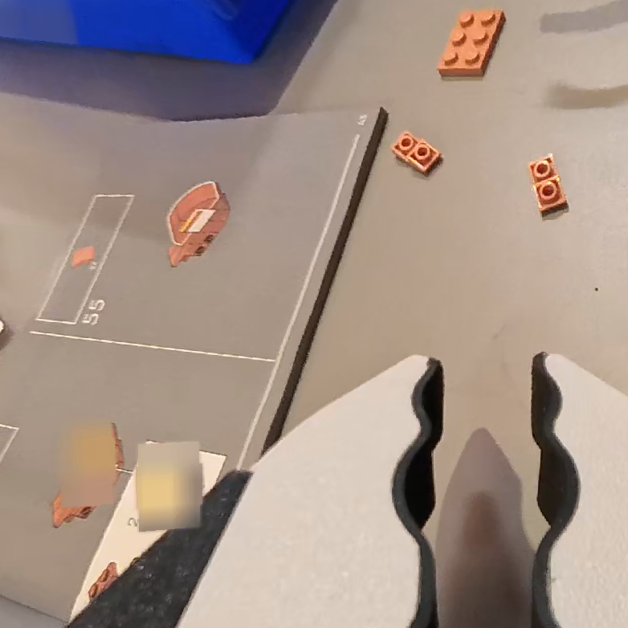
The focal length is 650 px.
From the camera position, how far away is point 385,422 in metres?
0.10

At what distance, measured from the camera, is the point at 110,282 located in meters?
0.27

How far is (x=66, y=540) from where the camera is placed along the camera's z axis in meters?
0.21

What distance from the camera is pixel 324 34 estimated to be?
272 mm

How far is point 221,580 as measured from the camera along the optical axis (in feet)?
0.26

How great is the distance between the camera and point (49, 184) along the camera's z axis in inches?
12.76

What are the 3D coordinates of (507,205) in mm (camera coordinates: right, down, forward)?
(58, -31, 187)

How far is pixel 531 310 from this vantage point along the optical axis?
166 mm

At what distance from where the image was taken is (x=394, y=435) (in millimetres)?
100

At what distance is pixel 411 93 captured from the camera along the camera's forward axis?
0.23 meters
